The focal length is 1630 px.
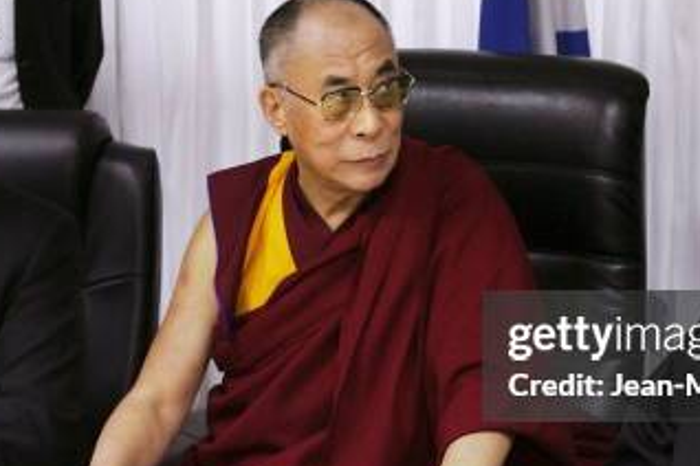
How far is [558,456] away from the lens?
7.95 ft

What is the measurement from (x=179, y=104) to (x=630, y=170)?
178cm

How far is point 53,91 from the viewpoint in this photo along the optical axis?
3572mm

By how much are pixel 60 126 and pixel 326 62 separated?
548mm

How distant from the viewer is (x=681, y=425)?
7.03 ft

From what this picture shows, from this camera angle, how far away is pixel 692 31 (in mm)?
3810

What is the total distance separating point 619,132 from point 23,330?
3.25 feet

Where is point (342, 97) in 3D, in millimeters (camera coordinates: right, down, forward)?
(-11, -202, 2429)

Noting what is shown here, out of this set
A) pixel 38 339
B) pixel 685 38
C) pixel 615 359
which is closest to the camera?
pixel 38 339

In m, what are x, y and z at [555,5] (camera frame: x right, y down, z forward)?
(0.47, -0.52, 3.73)

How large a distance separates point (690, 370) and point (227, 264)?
2.45ft

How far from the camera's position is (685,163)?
3.88 metres

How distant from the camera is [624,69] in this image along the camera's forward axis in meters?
2.66

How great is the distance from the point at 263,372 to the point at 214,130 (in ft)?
5.61

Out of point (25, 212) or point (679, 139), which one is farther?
point (679, 139)

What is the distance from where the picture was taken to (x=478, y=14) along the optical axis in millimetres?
3855

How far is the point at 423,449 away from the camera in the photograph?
2.48 meters

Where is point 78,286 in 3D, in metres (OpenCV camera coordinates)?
(-0.41, 0.08, 2.45)

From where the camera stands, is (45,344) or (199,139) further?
(199,139)

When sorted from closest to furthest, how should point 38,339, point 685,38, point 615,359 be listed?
1. point 38,339
2. point 615,359
3. point 685,38

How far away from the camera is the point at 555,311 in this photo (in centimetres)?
271

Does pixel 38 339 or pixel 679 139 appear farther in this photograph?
pixel 679 139

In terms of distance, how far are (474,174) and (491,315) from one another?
25cm
